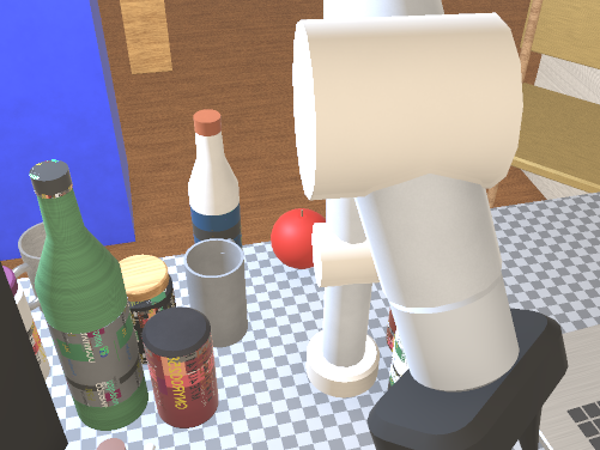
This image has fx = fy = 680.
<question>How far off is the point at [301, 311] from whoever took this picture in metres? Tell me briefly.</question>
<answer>0.844 m from the camera.</answer>
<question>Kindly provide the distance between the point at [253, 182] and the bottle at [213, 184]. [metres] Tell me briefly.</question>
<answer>Close to 1.653 m.</answer>
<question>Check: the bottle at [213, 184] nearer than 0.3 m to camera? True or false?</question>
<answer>false</answer>
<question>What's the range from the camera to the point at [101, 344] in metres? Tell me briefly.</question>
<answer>It's about 0.629 m away.</answer>
